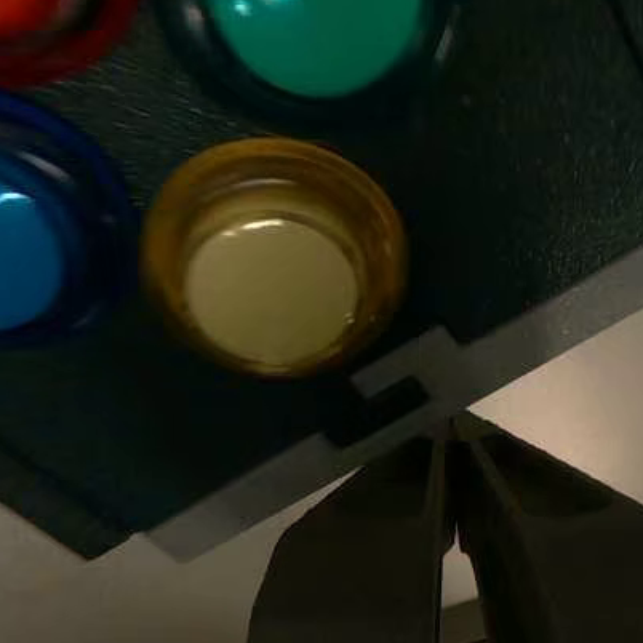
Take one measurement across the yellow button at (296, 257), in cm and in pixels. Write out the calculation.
Actual size ≈ 3.3 cm
Opposite edges: (143, 257), (408, 257)
Size in the image = 408 - 143 = 265 px
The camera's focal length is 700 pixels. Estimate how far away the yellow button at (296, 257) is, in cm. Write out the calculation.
Depth = focal length × actual size / size in the image = 700 × 3.3 / 265 = 8.7 cm
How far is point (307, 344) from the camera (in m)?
0.09
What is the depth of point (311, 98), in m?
0.07
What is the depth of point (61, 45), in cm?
6.9
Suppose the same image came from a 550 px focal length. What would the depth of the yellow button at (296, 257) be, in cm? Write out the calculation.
Depth = focal length × actual size / size in the image = 550 × 3.3 / 265 = 6.8 cm
